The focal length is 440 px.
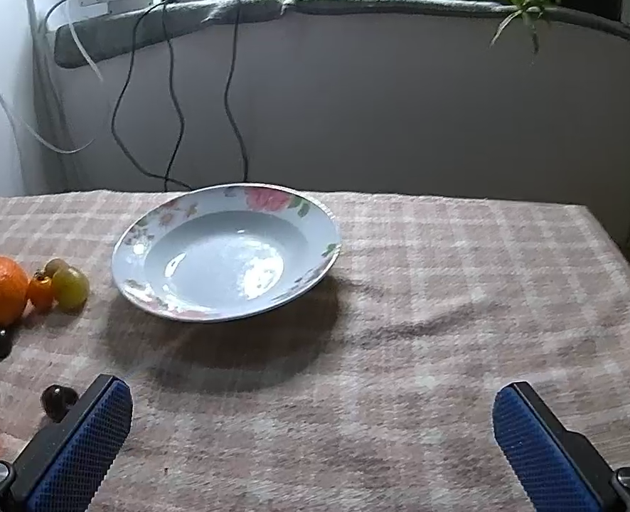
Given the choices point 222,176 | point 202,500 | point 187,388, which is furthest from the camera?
point 222,176

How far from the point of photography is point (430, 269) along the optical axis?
0.367 m

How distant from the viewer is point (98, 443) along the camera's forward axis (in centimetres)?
8.5

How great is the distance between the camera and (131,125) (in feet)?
2.265

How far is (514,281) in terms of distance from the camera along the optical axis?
35.0cm

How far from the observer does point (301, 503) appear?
207 millimetres

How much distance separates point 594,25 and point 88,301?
83.5 centimetres

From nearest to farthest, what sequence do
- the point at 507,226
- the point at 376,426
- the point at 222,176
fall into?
1. the point at 376,426
2. the point at 507,226
3. the point at 222,176

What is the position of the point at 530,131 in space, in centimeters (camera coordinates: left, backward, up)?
(-38.5, -69.5, 22.3)

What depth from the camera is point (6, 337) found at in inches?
10.95

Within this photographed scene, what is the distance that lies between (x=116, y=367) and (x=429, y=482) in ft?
0.725

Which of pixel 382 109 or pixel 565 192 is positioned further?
pixel 565 192

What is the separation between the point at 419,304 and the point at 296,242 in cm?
11.8

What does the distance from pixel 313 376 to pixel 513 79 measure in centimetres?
61.9

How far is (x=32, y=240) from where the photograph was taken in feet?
1.354

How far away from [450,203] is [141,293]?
32.3 cm

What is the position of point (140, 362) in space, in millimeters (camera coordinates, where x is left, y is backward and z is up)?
(123, -287, -75)

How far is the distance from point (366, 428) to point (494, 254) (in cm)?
21.8

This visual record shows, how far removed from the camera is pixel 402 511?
20.0cm

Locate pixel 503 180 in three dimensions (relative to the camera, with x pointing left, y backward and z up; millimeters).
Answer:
(-351, -757, 140)

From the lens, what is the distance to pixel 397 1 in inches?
22.95

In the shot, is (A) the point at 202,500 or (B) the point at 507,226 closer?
(A) the point at 202,500

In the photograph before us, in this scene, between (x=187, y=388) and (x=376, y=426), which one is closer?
(x=376, y=426)
